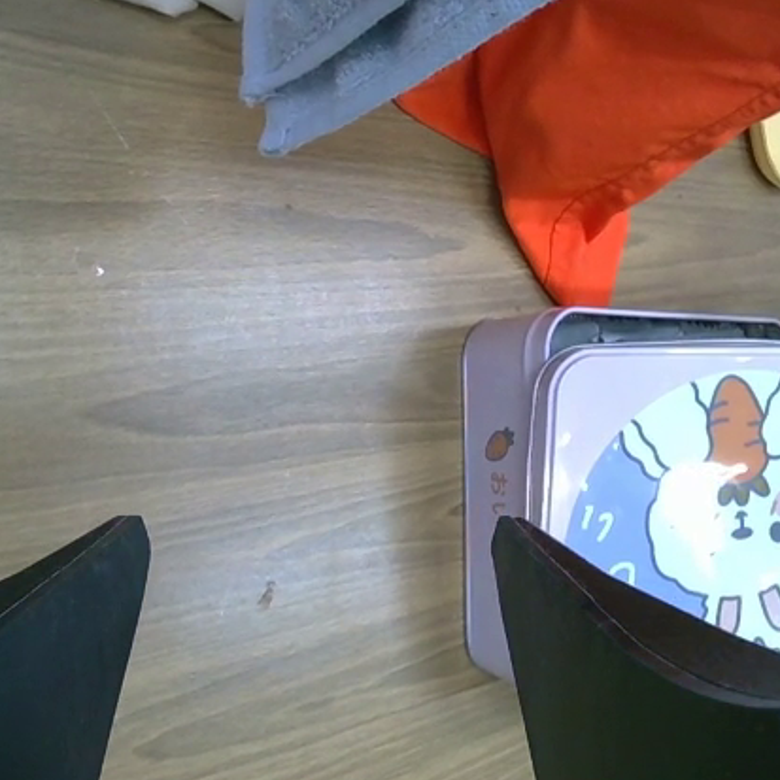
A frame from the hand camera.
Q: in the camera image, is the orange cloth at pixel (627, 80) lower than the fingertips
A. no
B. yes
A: A
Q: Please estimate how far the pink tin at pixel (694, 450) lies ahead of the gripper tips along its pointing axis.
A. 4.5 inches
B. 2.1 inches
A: A
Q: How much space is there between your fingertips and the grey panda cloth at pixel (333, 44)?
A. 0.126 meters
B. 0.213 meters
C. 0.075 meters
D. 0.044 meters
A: A
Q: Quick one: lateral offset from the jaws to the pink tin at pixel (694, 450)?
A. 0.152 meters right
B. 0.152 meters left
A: A
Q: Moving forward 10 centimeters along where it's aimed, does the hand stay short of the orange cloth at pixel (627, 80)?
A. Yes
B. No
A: A
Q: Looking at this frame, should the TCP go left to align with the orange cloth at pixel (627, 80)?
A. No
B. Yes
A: A
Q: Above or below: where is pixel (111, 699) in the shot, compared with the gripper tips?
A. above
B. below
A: B
